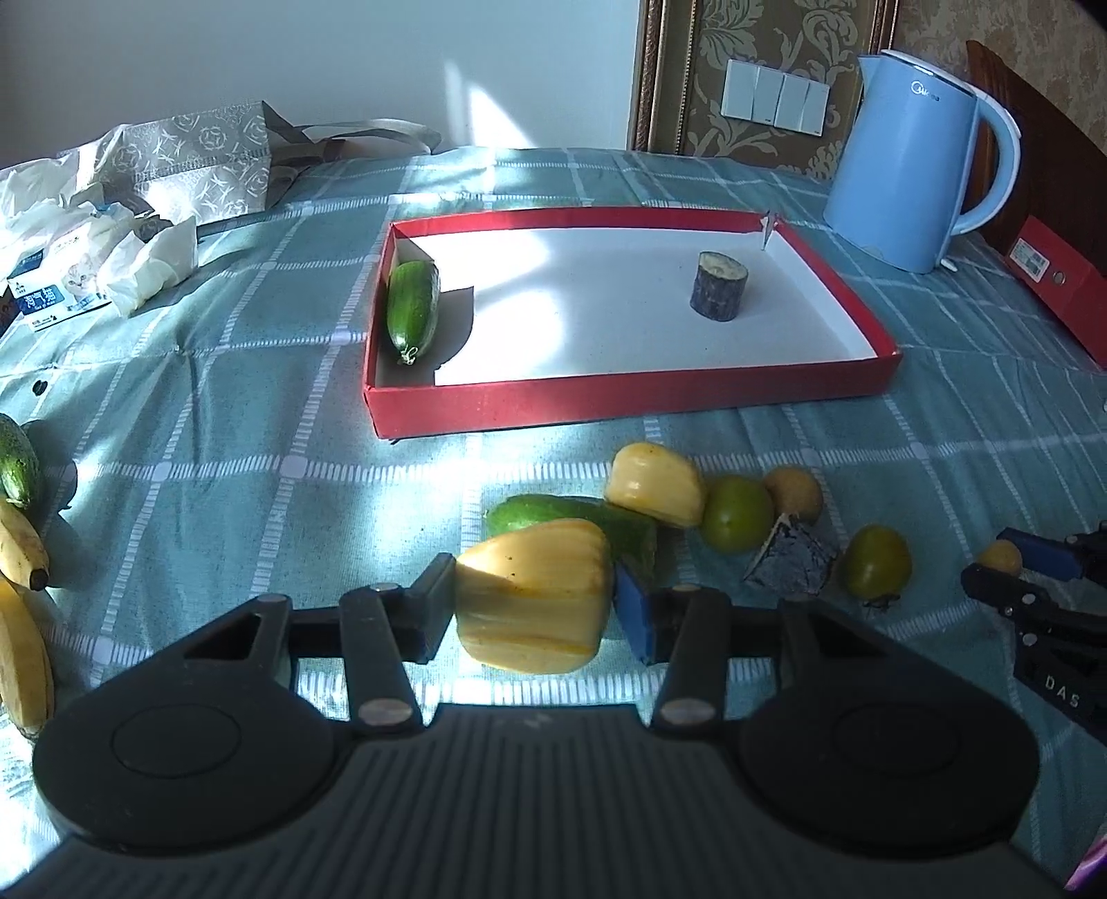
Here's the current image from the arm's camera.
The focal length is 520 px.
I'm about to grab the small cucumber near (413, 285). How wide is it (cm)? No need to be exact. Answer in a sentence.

The real width of the small cucumber near (413, 285) is roughly 3 centimetres.

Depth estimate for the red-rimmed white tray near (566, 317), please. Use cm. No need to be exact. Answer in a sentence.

The distance between the camera and the red-rimmed white tray near (566, 317) comes out to 32 centimetres.

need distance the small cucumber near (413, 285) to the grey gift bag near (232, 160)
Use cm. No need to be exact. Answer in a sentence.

The distance from the small cucumber near (413, 285) to the grey gift bag near (232, 160) is 33 centimetres.

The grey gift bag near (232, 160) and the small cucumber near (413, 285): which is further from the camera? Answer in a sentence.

Seen from the camera, of the grey gift bag near (232, 160) and the small cucumber near (413, 285) the further one is the grey gift bag.

